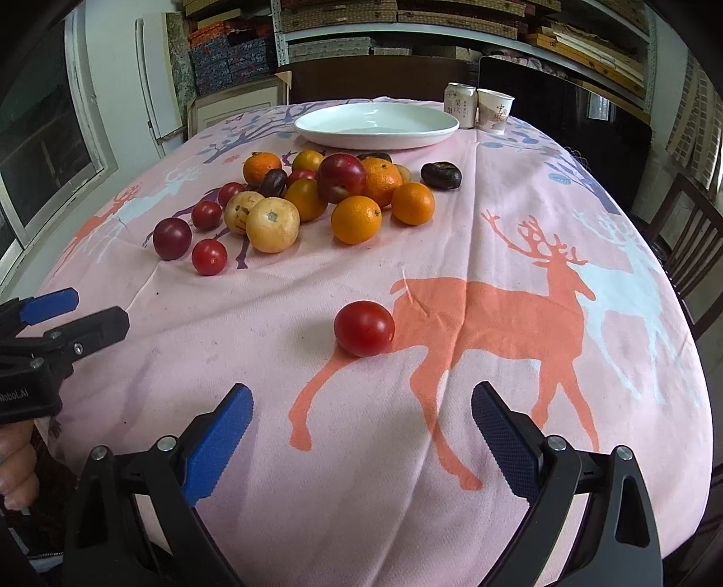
Q1. Please report the distance between the lens and the tomato at (x=364, y=328). I need it in m.
A1. 0.130 meters

Q2. farther from camera: the surface at (x=213, y=120) or the surface at (x=439, y=215)?
A2. the surface at (x=213, y=120)

Q3. Distance of the surface at (x=125, y=342) from the lens? I need it in m.
A3. 0.151 meters

Q4. Which sits closer to the camera, the surface at (x=562, y=117) or the surface at (x=426, y=267), in this frame?
A4. the surface at (x=426, y=267)

Q5. Camera-wise, the surface at (x=312, y=512) or the surface at (x=342, y=98), which is closer?
A5. the surface at (x=312, y=512)

Q6. Measure the tomato at (x=364, y=328) to the surface at (x=426, y=267), straight line. I need it in m.
A6. 0.079 meters

Q7. Now find how far the surface at (x=125, y=342) is from the surface at (x=342, y=98). I need it in m.
A7. 1.316 meters

